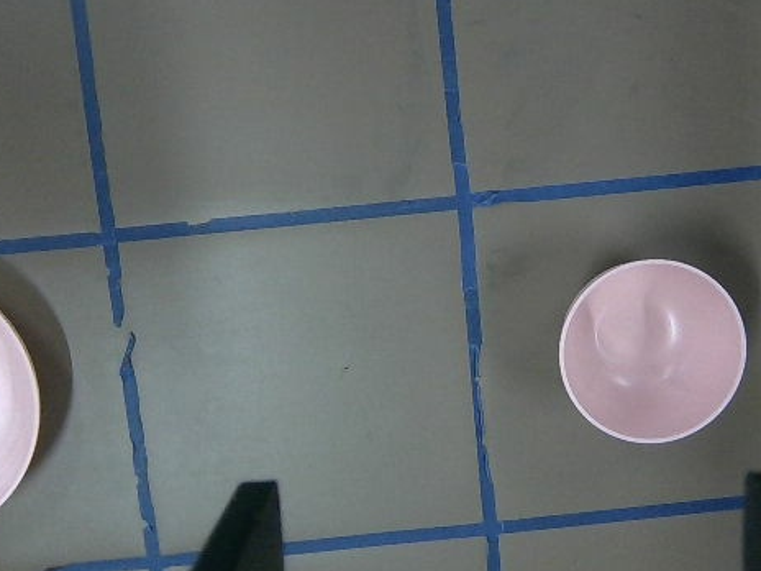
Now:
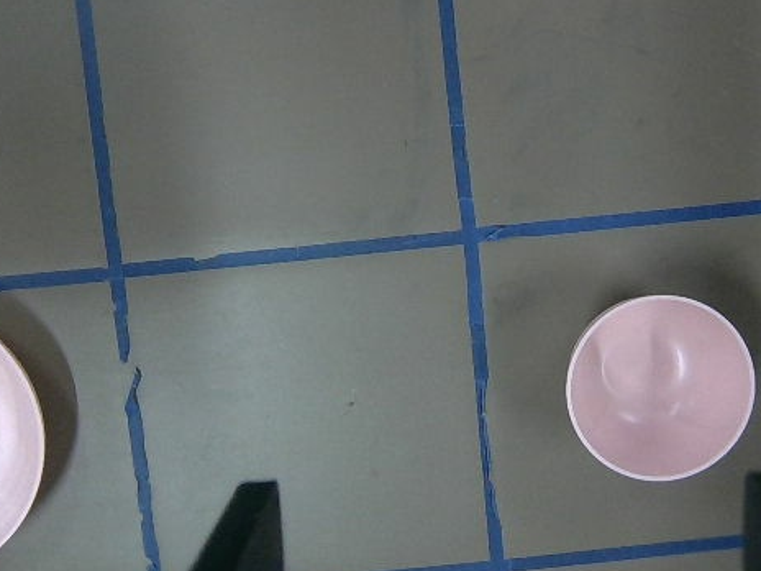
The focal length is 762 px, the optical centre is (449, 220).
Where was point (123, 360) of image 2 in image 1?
[117, 324]
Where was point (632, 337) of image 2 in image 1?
[625, 302]
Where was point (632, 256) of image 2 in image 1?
[625, 222]
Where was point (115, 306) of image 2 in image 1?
[109, 270]
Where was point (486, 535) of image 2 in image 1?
[479, 498]
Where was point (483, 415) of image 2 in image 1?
[476, 380]
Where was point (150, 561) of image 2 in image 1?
[146, 524]
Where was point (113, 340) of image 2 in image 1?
[108, 304]
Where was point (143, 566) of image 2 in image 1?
[140, 528]
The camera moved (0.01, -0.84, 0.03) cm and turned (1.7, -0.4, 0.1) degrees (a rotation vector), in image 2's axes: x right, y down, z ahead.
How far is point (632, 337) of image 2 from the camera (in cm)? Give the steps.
In image 1: (625, 302)
Lens distortion: small
With the camera's turn undone = (625, 302) rotated by (-1.7, 0.4, -0.1) degrees = (631, 325)
Parallax in y = 325 − 337 = -12 px
Pixels from centre = 325 − 220 = 105 px
Depth = (focal length × move down − pixels from centre × move ahead) / parallax = (762 × (-0.84) − 105 × 0.03) / (-12) = (-640.08 − 3.15) / (-12) = -643.23 / (-12) = 53.6 cm
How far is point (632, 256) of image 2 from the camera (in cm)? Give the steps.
In image 1: (625, 222)
Lens distortion: small
With the camera's turn undone = (625, 222) rotated by (-1.7, 0.4, -0.1) degrees = (631, 244)
Parallax in y = 244 − 256 = -12 px
Pixels from centre = 244 − 220 = 24 px
Depth = (focal length × move down − pixels from centre × move ahead) / parallax = (762 × (-0.84) − 24 × 0.03) / (-12) = (-640.08 − 0.72) / (-12) = -640.8 / (-12) = 53.4 cm
